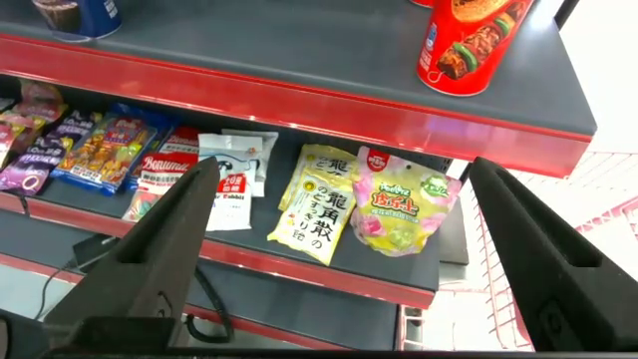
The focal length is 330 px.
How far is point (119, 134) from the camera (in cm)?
76.1
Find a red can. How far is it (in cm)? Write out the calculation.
Location: (475, 25)
Edges: (430, 18), (504, 54)
Apparent size = sqrt((504 - 430)^2 + (54 - 18)^2) = 82 px
Actual size: about 6.3 cm
Distance from the camera = focal length * actual size / apparent size = 330 * 6.3 / 82 = 25.4 cm
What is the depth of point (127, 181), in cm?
71.1
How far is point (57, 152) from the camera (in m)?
0.753
